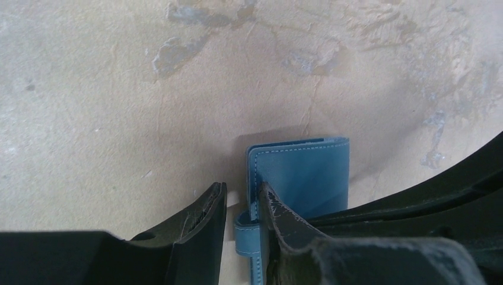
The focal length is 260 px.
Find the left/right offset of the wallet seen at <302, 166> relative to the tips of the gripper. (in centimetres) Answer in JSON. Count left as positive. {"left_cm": -3.8}
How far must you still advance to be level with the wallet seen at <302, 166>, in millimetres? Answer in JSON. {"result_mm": 17}
